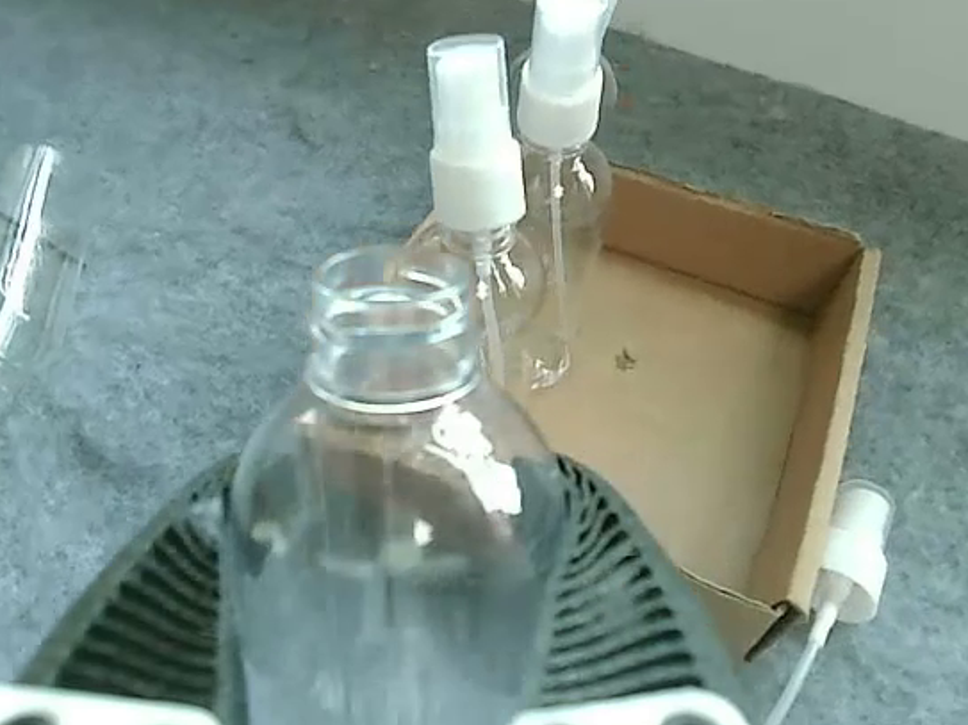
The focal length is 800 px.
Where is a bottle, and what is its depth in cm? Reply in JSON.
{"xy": [476, 159], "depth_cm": 18.7}
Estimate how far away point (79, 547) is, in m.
0.253
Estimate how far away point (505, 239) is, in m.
0.206
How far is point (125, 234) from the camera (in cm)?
35.0
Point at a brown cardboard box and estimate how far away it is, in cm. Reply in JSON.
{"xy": [706, 398], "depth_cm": 29.6}
